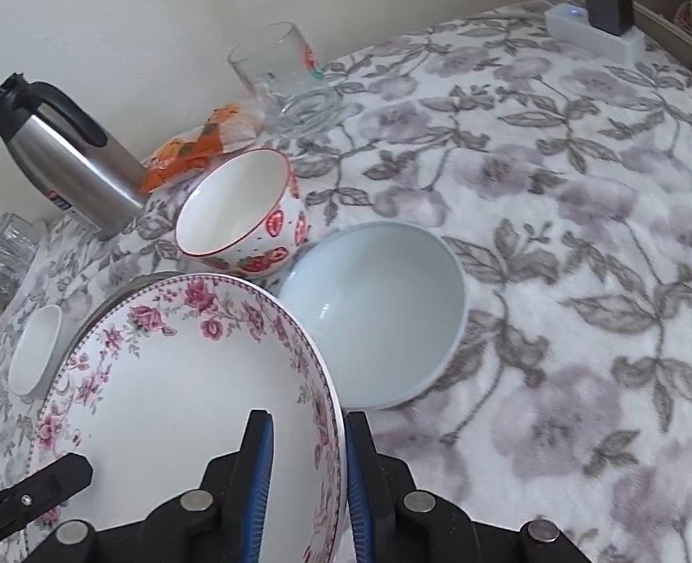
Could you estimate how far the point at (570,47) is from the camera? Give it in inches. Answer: around 13.8 in
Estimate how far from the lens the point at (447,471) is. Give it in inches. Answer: around 8.1 in
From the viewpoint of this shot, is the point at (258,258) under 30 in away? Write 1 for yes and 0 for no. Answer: 1
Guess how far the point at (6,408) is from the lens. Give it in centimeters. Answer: around 43.0 cm
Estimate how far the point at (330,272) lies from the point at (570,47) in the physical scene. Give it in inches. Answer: around 14.7 in
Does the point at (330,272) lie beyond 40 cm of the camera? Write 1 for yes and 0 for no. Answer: 0
